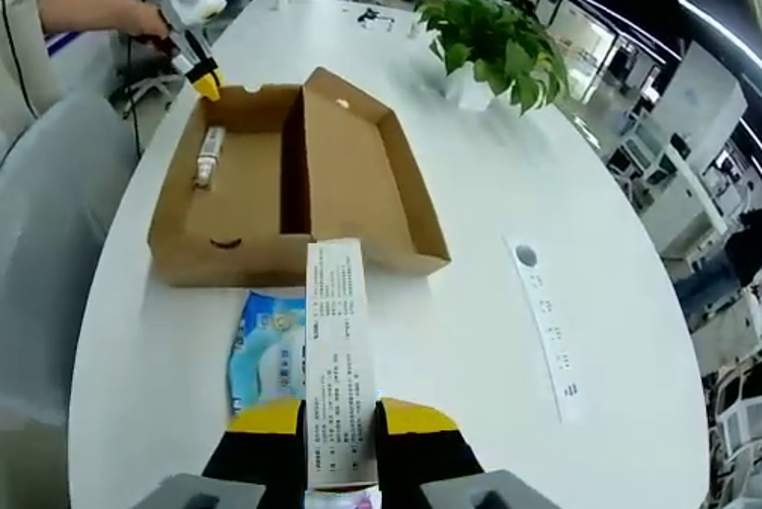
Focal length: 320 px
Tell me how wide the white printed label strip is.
Roughly 2.6 centimetres.
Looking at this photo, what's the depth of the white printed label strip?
Roughly 12.0 centimetres.
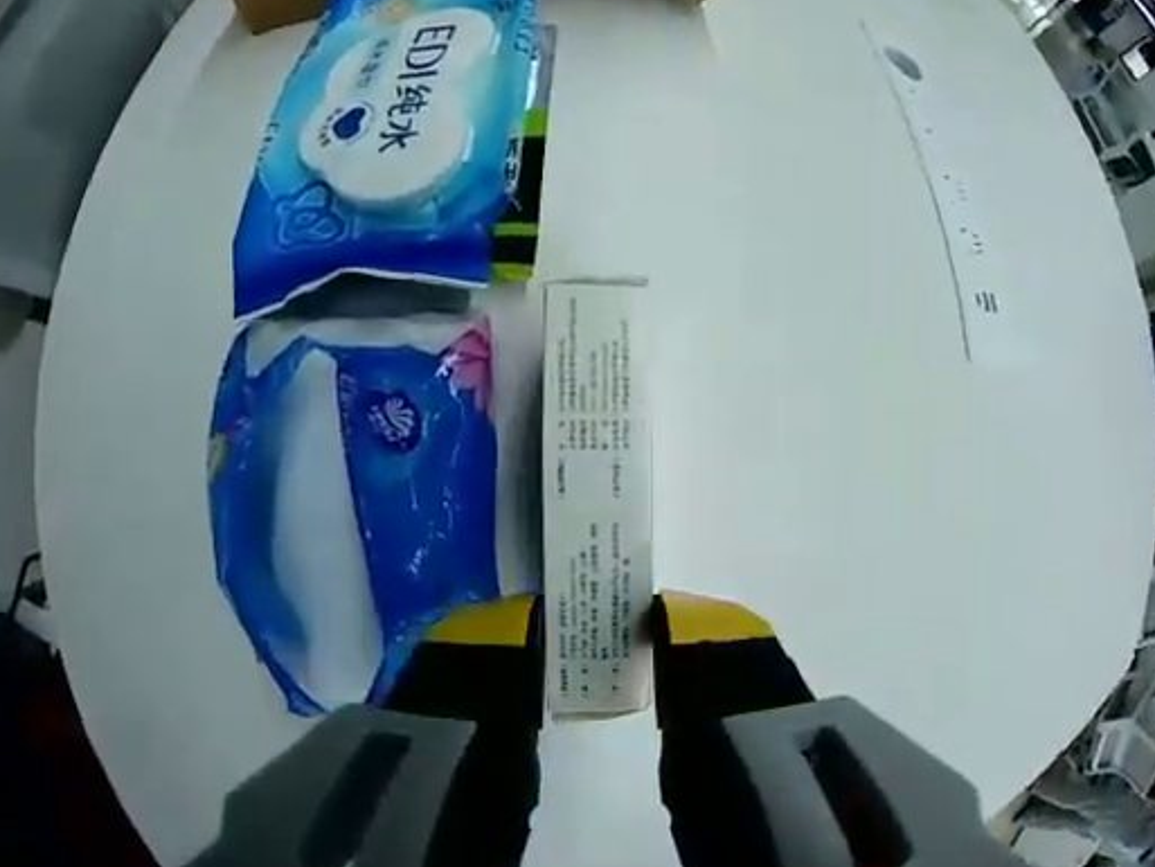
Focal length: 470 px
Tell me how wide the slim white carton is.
Roughly 2.7 centimetres.
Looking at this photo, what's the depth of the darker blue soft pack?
Roughly 10.6 centimetres.
